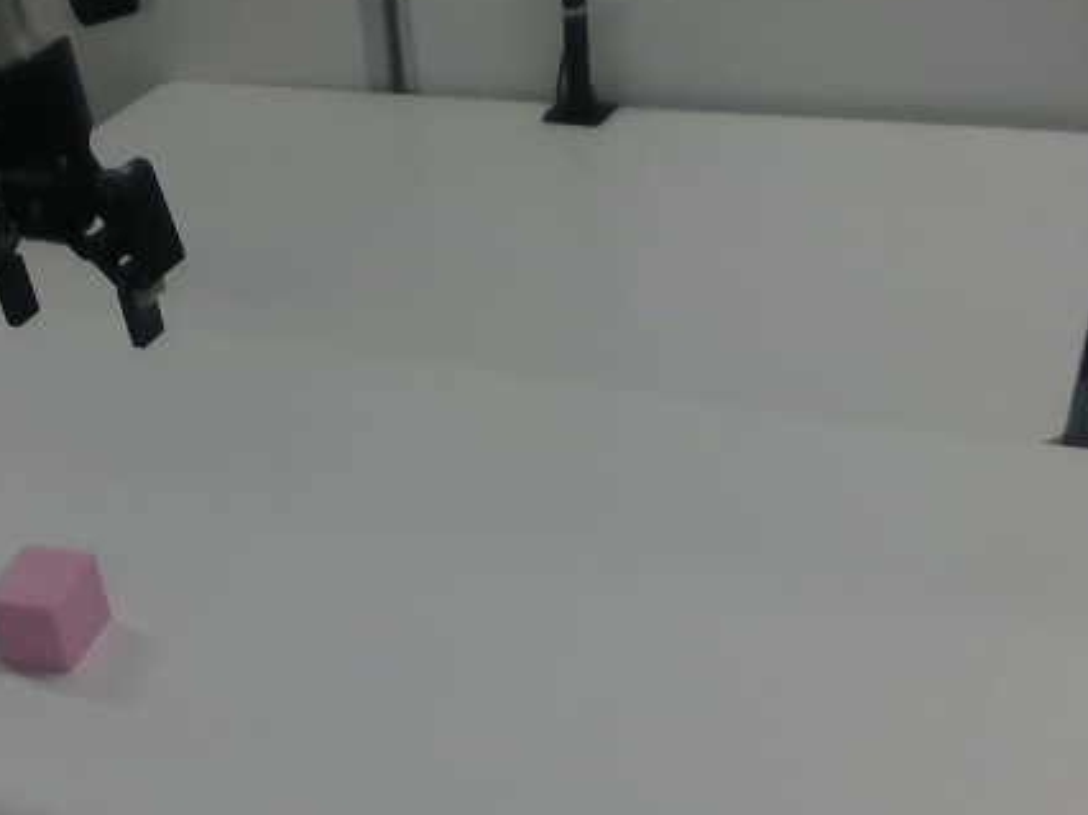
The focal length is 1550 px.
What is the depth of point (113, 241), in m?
0.811
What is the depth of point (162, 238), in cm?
80.3
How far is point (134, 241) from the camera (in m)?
0.786
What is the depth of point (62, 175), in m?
0.786
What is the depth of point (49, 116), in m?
0.766
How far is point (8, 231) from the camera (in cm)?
84.7
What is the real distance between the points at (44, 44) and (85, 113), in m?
0.043
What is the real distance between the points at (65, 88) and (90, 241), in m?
0.079
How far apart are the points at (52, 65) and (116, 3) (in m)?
0.044
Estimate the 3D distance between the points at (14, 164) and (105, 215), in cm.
6.7
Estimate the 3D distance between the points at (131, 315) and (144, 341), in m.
0.018
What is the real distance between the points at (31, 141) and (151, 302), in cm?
10.7
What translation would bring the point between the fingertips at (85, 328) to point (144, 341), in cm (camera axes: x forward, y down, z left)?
-3.3, 0.9, -3.7
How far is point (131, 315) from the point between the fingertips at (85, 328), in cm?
5.4
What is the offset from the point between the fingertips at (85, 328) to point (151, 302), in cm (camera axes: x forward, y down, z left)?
-4.3, -1.1, -4.3
